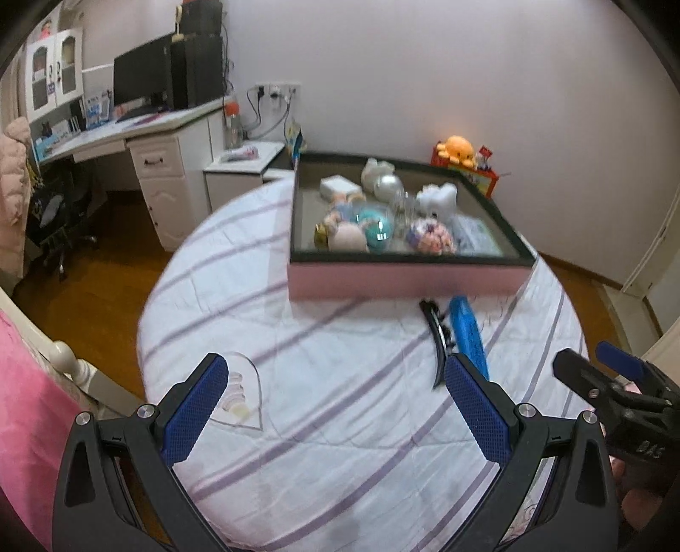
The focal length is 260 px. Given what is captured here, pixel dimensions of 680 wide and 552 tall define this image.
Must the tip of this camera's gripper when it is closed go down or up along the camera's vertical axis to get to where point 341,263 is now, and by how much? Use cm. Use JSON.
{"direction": "up", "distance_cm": 4.8}

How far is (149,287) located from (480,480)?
55.18 inches

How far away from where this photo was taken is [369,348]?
21.6 centimetres

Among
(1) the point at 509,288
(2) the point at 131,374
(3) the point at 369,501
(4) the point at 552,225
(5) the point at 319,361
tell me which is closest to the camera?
(3) the point at 369,501

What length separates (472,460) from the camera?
14.6 cm

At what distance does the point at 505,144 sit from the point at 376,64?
81.4 centimetres

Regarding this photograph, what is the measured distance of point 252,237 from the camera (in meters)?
0.297

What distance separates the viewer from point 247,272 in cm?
25.8

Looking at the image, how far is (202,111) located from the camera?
86.9cm

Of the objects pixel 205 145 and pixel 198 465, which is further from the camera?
pixel 205 145

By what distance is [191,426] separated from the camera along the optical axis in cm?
7.1

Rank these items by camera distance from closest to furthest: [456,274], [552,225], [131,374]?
1. [456,274]
2. [131,374]
3. [552,225]

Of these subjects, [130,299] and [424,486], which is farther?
[130,299]

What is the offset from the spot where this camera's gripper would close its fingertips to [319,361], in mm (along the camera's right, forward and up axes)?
(-11, 72, -31)

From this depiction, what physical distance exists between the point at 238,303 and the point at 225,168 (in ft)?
3.416

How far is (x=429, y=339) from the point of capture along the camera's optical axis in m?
0.227

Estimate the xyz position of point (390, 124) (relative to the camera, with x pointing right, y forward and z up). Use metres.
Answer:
(0.287, 1.143, 0.790)

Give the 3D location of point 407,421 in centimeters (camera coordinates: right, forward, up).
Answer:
(5.6, 17.2, -10.8)

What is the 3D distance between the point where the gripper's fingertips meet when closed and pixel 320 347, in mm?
84

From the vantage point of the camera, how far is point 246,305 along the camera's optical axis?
231 millimetres

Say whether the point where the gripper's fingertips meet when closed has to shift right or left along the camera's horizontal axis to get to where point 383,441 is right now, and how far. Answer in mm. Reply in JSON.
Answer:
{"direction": "right", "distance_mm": 36}

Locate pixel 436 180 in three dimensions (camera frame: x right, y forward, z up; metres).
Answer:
(0.176, 0.401, 0.170)

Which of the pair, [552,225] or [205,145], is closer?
[205,145]

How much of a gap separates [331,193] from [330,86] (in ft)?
3.516

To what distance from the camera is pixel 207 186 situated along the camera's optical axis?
109.7cm

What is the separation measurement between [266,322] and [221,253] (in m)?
0.107

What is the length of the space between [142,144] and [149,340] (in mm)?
1061
